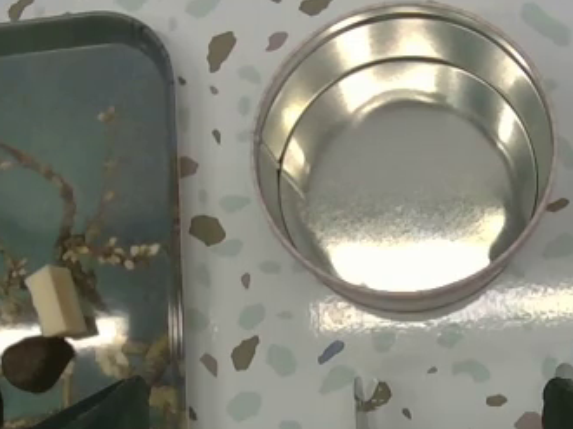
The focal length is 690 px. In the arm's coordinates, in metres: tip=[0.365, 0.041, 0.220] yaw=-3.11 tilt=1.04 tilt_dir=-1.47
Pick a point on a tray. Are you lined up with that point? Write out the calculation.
Tray: pixel (7, 150)
Going straight down, the gripper lands at: (399, 408)
Error right in the image ≈ -0.218 m
Error up in the image ≈ 0.145 m
Image right, in the arm's axes = (cos(yaw), sin(yaw)) = (cos(-3.11), sin(-3.11)) = (-1.000, -0.032)
Image up, in the arm's axes = (-sin(yaw), cos(yaw)) = (0.032, -1.000)
Move = error right · image right + error up · image up = -0.218 · (-1.000, -0.032) + 0.145 · (0.032, -1.000) = (0.223, -0.138) m
New position = tip + move = (0.365, 0.041) + (0.223, -0.138) = (0.588, -0.097) m
Length of the move = √(0.223² + (-0.138)²) = 0.262 m
Lined up (within 0.02 m)? 0.262 ≥ 0.02, so no
